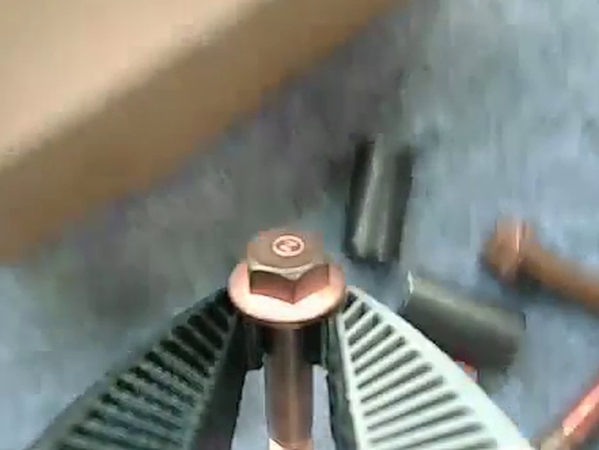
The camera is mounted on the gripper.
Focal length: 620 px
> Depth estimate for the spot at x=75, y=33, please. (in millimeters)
204 mm
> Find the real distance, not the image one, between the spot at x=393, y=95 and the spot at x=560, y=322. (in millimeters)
85 mm
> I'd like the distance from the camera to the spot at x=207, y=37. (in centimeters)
14.8 cm
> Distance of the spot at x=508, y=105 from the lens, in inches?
7.7 in
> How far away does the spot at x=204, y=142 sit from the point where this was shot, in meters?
0.198 m
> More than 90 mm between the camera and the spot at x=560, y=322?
yes
